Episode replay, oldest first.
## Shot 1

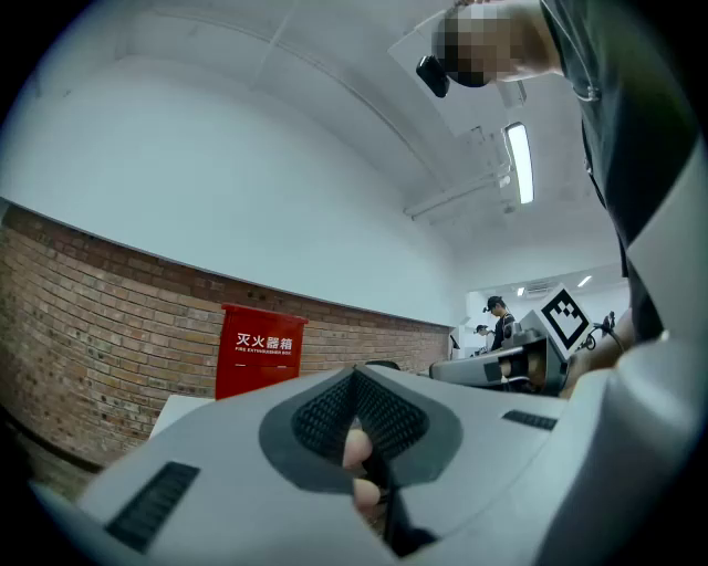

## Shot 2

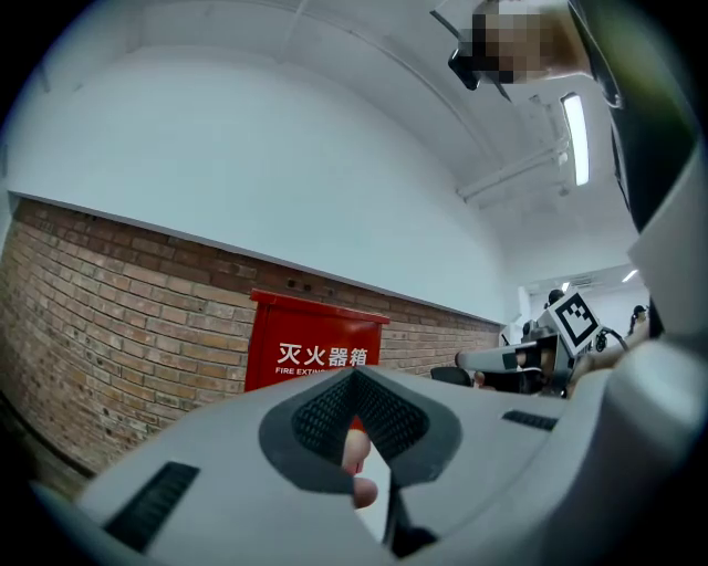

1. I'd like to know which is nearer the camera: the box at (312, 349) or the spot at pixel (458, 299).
box at (312, 349)
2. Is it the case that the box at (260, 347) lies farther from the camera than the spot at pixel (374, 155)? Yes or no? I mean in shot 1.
no
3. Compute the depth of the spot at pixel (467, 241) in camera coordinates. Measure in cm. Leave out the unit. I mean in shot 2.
152
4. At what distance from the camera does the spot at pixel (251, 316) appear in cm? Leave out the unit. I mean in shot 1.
58
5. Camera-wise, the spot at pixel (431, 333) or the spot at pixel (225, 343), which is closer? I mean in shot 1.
spot at pixel (225, 343)
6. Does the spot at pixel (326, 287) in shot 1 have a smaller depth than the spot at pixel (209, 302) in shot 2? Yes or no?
no
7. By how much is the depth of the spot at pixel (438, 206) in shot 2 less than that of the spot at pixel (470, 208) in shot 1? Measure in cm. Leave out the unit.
110
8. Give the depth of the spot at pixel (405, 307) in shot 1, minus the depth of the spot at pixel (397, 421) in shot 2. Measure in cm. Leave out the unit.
166
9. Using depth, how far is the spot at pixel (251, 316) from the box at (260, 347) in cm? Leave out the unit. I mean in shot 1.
13
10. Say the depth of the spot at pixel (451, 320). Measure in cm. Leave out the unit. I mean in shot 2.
136
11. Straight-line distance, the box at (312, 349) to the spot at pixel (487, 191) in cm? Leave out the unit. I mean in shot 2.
243
